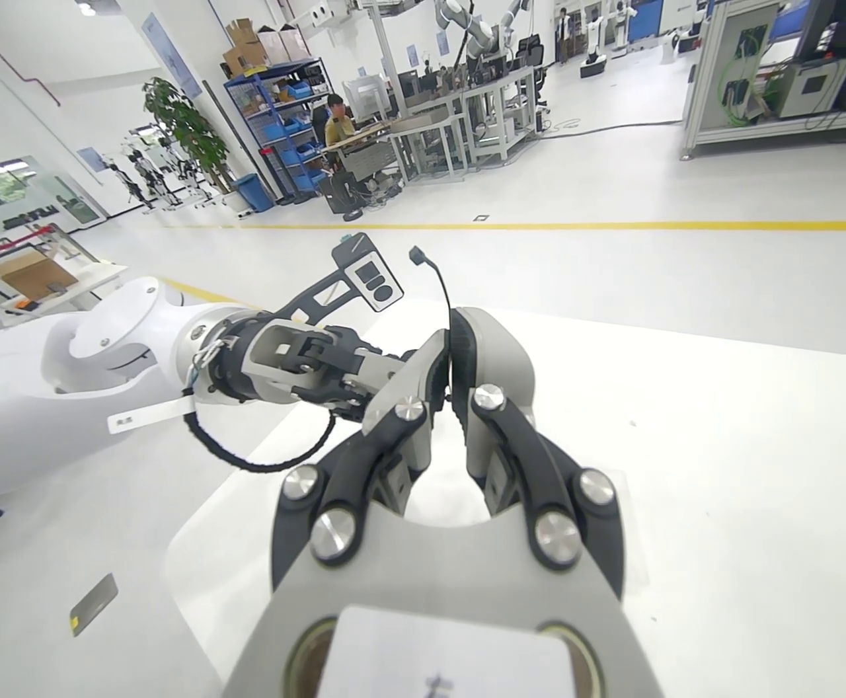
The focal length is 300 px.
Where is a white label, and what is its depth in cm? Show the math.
Pixel: (380, 653)
Opposite edges: (329, 652), (568, 652)
Size in the image = 568 - 329 = 239 px
Physical size ≈ 3.5 cm
Distance = focal length · physical size / size in the image = 300 · 3.5 / 239 = 4.4 cm
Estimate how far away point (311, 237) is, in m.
3.366
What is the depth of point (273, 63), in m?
3.887
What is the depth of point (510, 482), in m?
0.075
